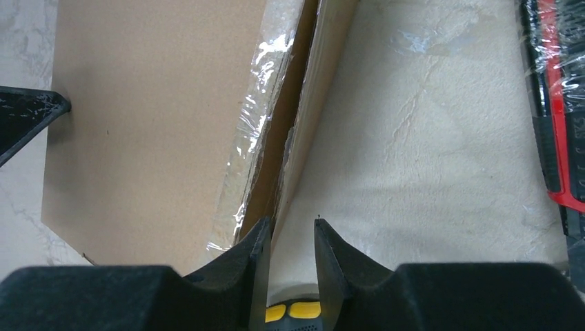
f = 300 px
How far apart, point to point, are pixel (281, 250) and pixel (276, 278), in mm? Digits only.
23

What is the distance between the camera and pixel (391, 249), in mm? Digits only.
183

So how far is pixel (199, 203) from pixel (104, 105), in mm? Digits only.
95

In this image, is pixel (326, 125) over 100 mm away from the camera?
Yes.

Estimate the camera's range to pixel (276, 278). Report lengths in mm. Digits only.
223

